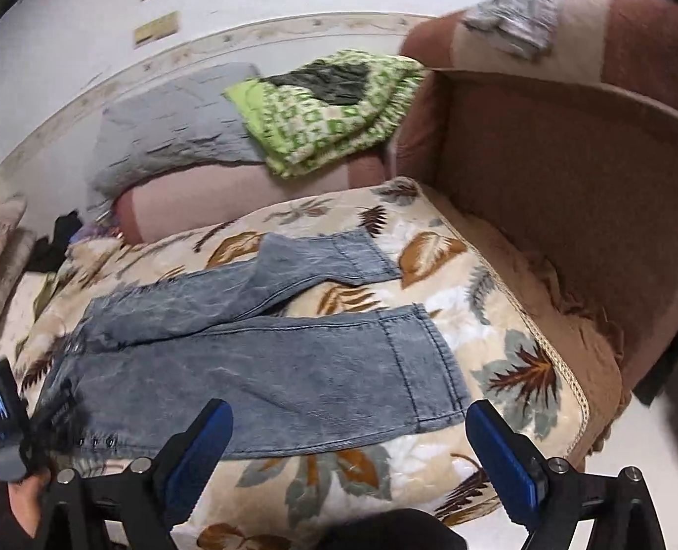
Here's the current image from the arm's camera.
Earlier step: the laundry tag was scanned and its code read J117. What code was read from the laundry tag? J117
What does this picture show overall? A gripper's view of grey denim pants laid out on a leaf-patterned cover over a brown sofa or bed, with other fabrics piled behind.
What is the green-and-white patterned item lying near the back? It is a bunched-up piece of cloth, like a blanket.
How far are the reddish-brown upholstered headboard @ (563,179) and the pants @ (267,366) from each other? 51.4 cm
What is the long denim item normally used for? Wearing on the legs
